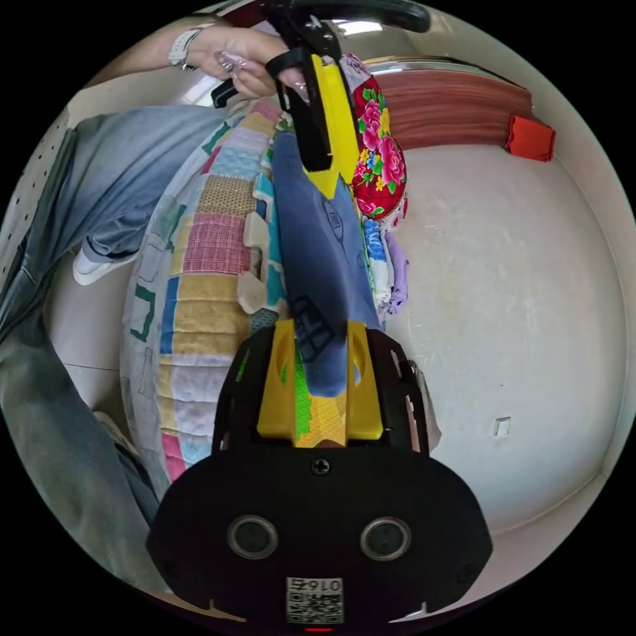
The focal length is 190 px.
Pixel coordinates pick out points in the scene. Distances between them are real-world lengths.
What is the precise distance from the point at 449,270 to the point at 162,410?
1272 millimetres

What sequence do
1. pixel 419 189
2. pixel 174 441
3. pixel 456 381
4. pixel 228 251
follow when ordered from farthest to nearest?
1. pixel 419 189
2. pixel 456 381
3. pixel 228 251
4. pixel 174 441

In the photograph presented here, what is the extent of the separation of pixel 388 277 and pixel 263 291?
28.55 inches

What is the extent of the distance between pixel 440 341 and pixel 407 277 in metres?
0.421

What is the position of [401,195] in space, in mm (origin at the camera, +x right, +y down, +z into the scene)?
(462, -724, 861)

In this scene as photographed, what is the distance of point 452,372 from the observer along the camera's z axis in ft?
2.823

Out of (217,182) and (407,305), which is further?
(407,305)

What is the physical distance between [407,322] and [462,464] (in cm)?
95.6

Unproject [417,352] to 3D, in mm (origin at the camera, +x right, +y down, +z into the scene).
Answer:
(555, 169, 969)

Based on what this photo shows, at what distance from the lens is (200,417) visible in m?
0.124

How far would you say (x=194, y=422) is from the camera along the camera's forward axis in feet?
0.399

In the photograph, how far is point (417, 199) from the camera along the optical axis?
1.034m

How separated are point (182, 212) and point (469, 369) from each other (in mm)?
1243

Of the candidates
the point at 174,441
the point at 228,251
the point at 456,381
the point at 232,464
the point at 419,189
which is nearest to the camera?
the point at 232,464

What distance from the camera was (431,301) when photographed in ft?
3.159

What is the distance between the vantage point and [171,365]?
0.419 feet

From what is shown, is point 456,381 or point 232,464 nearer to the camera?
point 232,464

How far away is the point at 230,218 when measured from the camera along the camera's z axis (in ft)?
0.568

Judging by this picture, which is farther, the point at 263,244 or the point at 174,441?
the point at 263,244

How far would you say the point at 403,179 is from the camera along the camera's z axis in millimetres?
814

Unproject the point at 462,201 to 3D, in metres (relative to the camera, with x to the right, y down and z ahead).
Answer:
(0.967, -0.824, 0.884)

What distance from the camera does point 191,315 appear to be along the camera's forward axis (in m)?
0.141

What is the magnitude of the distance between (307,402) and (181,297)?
0.561 feet
